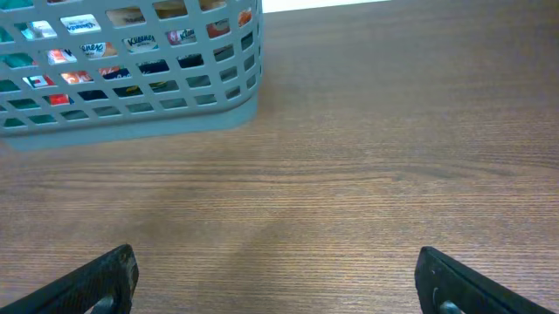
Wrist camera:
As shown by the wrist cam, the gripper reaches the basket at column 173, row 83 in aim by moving up.
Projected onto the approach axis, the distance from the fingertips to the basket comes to 20.6 centimetres.
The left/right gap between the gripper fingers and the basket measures 10.2 centimetres to the left.
